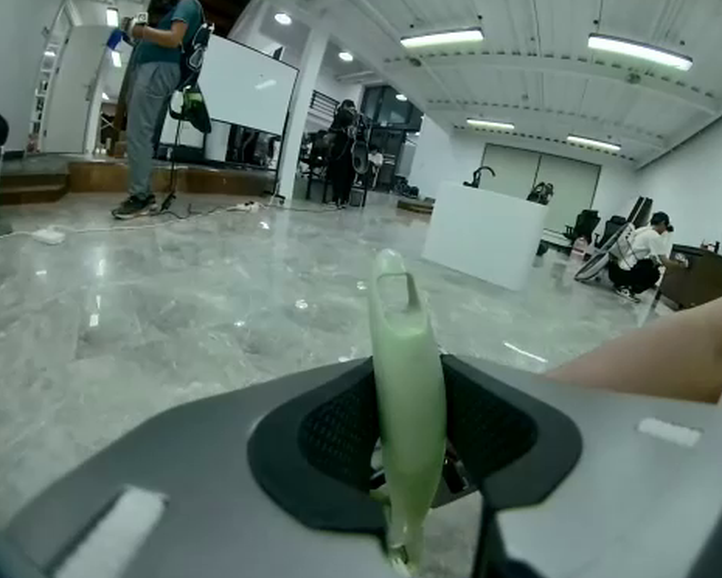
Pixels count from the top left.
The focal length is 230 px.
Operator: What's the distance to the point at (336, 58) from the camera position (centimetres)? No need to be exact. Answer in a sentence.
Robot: The point at (336, 58) appears at a camera distance of 591 centimetres.
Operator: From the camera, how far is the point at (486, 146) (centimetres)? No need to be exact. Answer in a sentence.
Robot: The estimated depth of the point at (486, 146) from the camera is 513 centimetres.
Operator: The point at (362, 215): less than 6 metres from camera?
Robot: Yes.
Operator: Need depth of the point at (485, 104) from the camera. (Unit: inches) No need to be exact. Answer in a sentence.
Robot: Looking through the camera, the point at (485, 104) is about 145 inches away.
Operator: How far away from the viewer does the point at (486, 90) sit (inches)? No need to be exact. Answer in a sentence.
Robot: The camera sees the point at (486, 90) at a depth of 121 inches.
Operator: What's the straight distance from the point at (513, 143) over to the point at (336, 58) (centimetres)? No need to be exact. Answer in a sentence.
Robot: distance from the point at (513, 143) to the point at (336, 58) is roughly 680 centimetres
